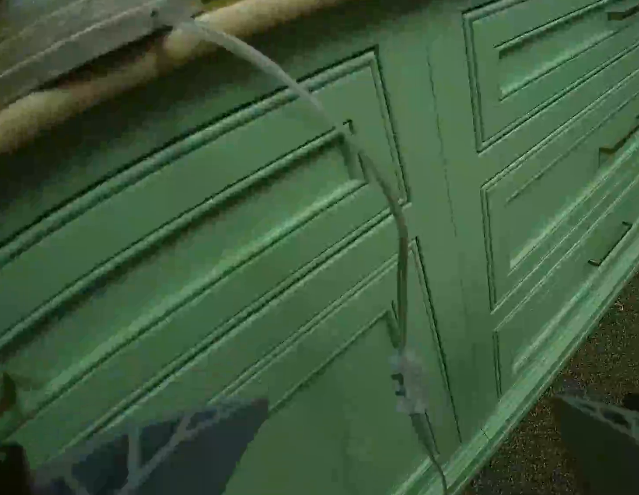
Measured in 3D, the distance from the spot at pixel (117,227) to the spot at pixel (27,185) is 5.3 cm.
Comparing how far the spot at pixel (541,125) and the spot at pixel (619,350) are from the camera, the farther is the spot at pixel (619,350).
Relative to the camera, the spot at pixel (458,311) sits at a depth of 50.8 cm.
The vector from the spot at pixel (466,221) to the spot at pixel (619,350) has a length of 62.7 cm.
The camera's distance to the spot at pixel (27,185) comes out to 22.2 cm.
From the lens, the spot at pixel (117,227) is about 25.7 cm away.
The estimated distance from the spot at pixel (458,311) to the spot at pixel (60,61) is 45.7 cm.
